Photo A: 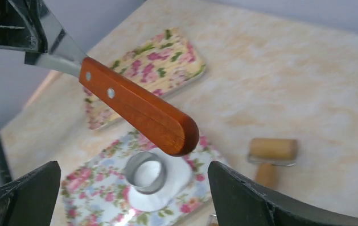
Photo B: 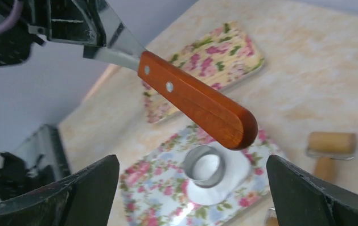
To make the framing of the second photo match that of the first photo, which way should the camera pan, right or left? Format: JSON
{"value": "right"}
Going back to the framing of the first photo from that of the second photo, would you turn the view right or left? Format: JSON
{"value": "right"}
